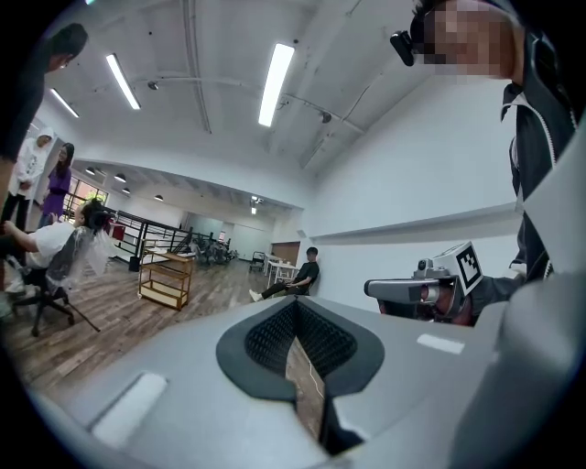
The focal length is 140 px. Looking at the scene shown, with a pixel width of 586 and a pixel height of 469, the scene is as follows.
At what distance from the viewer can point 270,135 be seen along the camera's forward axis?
266.9 cm

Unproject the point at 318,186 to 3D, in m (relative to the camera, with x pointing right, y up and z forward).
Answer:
(0.527, 0.996, 3.069)

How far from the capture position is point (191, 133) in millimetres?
2449

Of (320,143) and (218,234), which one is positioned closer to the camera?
(320,143)

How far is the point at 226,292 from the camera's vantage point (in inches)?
98.15

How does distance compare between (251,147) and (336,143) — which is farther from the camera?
(251,147)

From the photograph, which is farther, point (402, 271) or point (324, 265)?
point (324, 265)

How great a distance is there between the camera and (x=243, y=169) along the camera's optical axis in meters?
2.79

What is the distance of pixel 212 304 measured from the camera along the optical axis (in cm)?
183.2

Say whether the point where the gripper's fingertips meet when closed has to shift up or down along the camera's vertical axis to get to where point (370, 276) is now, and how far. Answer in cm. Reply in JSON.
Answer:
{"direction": "down", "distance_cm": 49.5}

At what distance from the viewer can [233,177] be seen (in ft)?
8.88

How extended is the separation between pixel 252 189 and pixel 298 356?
296.7cm

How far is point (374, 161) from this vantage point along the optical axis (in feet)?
4.99

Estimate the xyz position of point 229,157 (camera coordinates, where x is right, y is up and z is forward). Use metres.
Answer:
(-1.478, 1.627, 2.709)

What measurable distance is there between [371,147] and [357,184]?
575mm

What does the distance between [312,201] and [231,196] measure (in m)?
4.01

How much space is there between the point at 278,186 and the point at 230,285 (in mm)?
2602

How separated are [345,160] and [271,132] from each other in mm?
1687

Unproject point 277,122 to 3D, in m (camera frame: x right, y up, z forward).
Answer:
(-0.308, 1.903, 2.069)

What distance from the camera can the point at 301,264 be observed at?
3033 mm

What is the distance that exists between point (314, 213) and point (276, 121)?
6.543 ft

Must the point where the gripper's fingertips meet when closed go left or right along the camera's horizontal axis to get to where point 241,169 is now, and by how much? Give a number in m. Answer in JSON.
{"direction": "left", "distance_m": 1.196}

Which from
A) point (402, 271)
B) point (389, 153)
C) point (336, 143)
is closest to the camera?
point (402, 271)

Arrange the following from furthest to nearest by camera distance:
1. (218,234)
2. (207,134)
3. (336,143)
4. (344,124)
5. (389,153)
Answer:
(218,234)
(207,134)
(336,143)
(344,124)
(389,153)

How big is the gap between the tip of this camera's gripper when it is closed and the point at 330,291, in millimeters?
2249

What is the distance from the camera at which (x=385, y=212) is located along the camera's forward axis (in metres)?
1.25

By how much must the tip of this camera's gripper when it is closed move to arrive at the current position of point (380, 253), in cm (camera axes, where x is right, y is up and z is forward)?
(95.8, -21.7, 129.7)
